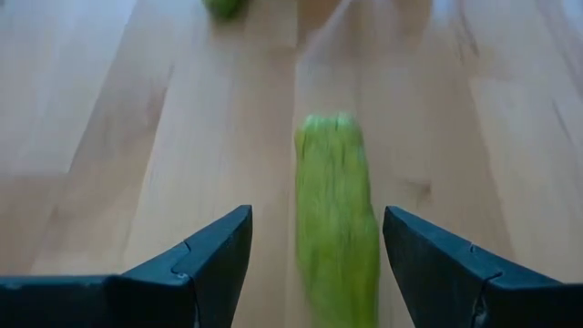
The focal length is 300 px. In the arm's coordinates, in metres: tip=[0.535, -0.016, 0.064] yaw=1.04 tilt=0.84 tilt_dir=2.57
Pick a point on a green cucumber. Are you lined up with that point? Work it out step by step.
Green cucumber: at (337, 214)
Spot straight below the gripper: (313, 238)
Gap right in the image ≈ 0.011 m
Gap up in the image ≈ 0.011 m
Image right, in the arm's axes = (cos(yaw), sin(yaw)) = (cos(1.04), sin(1.04)) = (0.506, 0.862)
Image up, in the arm's axes = (-sin(yaw), cos(yaw)) = (-0.862, 0.506)
Move = gap right · image right + gap up · image up = 0.011 · (0.506, 0.862) + 0.011 · (-0.862, 0.506) = (-0.004, 0.015) m
Goal = tip + move = (0.535, -0.016) + (-0.004, 0.015) = (0.531, -0.001) m
Distance to move = √((-0.004)² + 0.015²) = 0.016 m
Lined up (within 0.02 m)? 0.016 < 0.02, so yes
